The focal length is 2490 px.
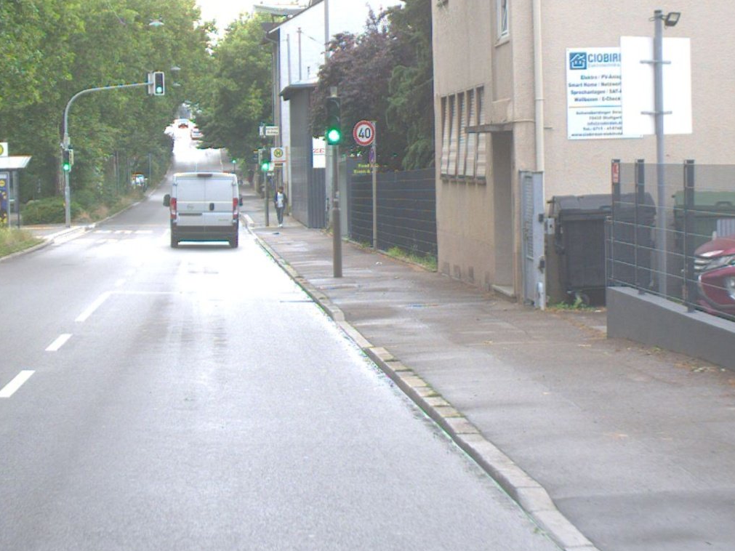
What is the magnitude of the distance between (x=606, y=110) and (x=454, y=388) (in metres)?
14.4

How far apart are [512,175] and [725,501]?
2422cm

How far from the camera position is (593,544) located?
1138cm

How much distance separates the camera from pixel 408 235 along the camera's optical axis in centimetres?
5876

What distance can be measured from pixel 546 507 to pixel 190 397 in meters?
7.41

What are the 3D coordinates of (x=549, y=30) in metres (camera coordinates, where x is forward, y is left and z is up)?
(33.13, -2.42, 3.23)

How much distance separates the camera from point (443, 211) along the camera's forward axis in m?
49.5

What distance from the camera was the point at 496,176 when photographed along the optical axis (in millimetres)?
38388

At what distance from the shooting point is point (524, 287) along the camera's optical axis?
116ft

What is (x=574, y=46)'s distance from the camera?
33.1 m

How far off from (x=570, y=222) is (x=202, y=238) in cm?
4259

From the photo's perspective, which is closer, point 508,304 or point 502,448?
point 502,448

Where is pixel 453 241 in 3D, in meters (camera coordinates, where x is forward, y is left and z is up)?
(47.17, -1.62, 0.63)

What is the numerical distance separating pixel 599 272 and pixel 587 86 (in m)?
2.61

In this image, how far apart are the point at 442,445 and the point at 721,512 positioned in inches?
167

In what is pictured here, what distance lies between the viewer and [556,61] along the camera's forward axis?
33102mm

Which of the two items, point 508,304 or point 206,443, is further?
point 508,304

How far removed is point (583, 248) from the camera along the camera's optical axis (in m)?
32.3

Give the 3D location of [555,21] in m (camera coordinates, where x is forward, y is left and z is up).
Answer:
(33.09, -2.48, 3.34)

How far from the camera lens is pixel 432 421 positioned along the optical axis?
1800 centimetres
